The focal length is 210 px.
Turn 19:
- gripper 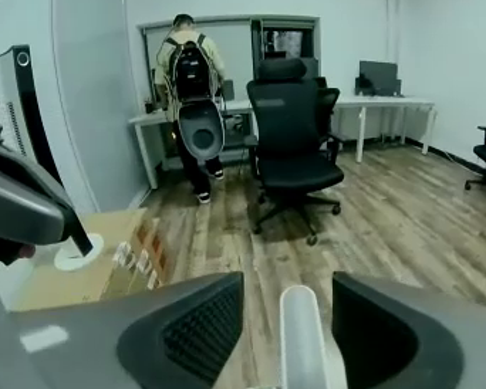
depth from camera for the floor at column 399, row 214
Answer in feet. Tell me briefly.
4.7ft.
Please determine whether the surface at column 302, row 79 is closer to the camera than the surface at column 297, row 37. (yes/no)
yes
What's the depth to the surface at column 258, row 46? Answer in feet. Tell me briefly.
Its depth is about 7.9ft.
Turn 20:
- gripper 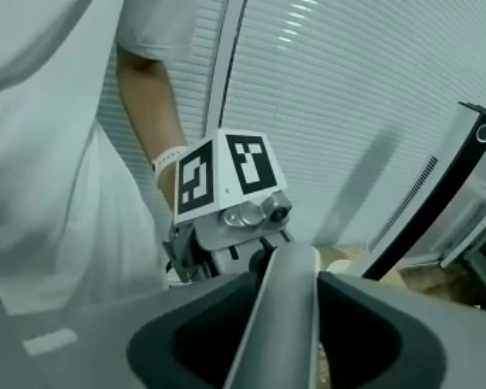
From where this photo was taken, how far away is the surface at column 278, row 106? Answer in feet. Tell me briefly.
Roughly 1.9ft from the viewpoint.
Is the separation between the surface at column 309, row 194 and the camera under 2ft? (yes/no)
no
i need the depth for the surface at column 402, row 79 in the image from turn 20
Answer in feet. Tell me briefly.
It's about 1.7ft away.
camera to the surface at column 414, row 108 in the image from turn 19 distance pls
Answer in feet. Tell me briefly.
I'd estimate 8.2ft.
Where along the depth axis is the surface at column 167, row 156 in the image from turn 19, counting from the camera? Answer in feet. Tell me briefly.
I'd say 9.6ft.
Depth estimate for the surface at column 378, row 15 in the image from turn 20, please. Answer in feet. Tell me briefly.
The surface at column 378, row 15 in the image from turn 20 sits about 1.3ft away.
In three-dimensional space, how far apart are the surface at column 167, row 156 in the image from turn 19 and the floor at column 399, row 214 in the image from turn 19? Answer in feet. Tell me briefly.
I'd say 9.2ft.
